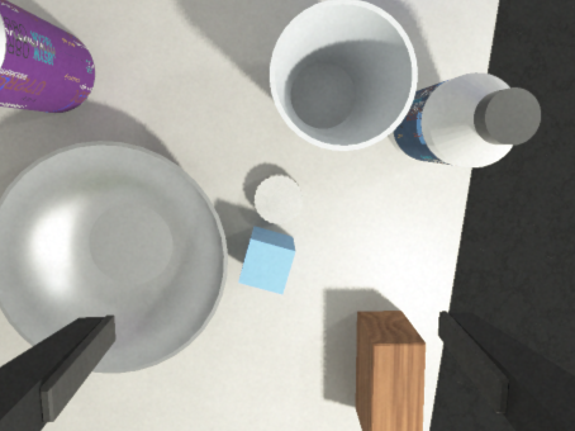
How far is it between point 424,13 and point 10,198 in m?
0.351

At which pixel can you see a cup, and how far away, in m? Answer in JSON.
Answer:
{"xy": [343, 74], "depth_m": 0.340}

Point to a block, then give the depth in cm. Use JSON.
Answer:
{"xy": [267, 260], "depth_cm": 32.0}

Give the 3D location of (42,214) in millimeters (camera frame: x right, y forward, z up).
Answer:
(-194, 336, 1)

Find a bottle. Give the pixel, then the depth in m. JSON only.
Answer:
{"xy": [466, 121], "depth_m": 0.236}

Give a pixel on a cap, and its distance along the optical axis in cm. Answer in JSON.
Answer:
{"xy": [279, 199], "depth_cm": 34.4}

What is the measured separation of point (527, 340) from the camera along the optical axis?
136.2 centimetres

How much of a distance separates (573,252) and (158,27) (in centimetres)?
142.3

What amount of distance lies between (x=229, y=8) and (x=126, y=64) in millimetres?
96

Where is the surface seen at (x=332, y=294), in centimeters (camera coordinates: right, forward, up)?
(3.9, 37.7, -6.9)

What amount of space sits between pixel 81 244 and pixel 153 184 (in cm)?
8.1

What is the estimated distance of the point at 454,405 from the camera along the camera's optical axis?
1393 mm

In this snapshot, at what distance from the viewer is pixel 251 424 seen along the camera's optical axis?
39.7 cm

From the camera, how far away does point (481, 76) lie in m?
0.248

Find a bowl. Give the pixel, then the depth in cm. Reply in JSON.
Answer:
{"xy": [108, 251], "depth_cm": 36.0}

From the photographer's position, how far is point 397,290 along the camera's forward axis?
37.8 cm

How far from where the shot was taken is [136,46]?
1.100 ft

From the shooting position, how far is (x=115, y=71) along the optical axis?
0.338 meters

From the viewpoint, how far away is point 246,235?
1.199 feet
